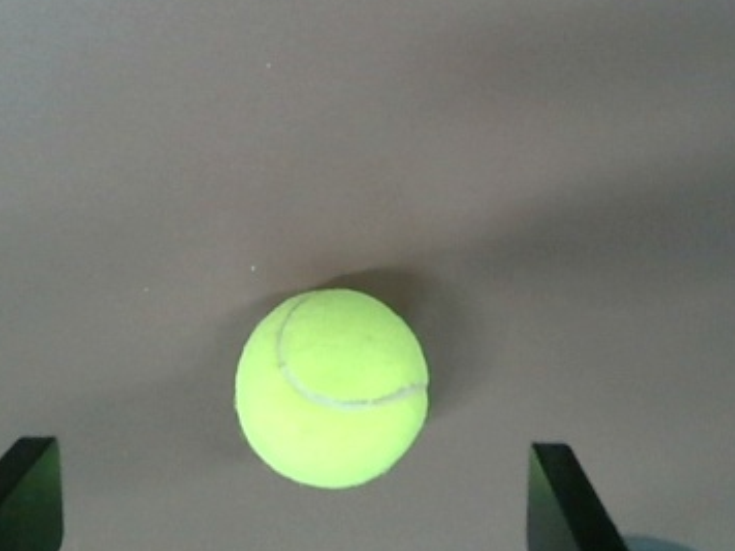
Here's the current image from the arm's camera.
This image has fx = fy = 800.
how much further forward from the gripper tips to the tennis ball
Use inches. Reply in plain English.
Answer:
The tennis ball lies ahead of the gripper tips, along the gripper axis, by 2.8 inches.
